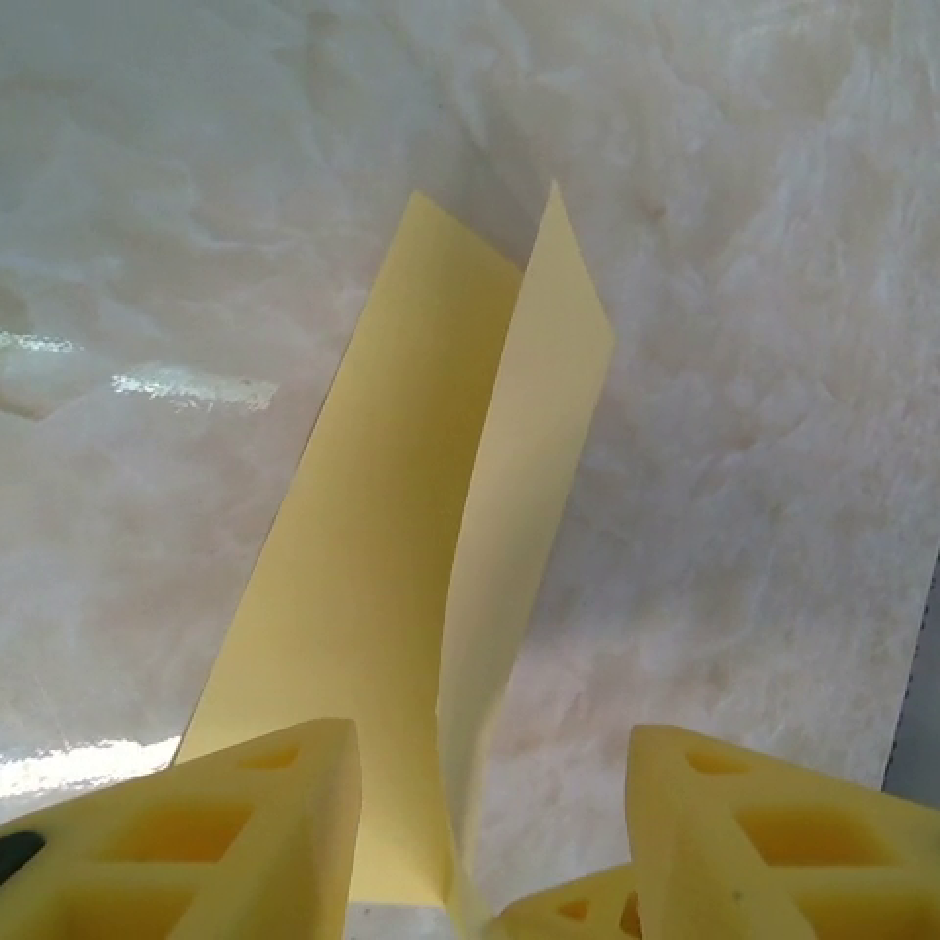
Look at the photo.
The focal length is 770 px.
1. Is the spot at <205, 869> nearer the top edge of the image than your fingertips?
no
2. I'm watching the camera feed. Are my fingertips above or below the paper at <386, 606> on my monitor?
below
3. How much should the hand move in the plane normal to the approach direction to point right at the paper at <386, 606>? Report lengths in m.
left: 0.031 m and down: 0.059 m
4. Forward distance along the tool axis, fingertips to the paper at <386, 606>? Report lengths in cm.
roughly 11.4 cm
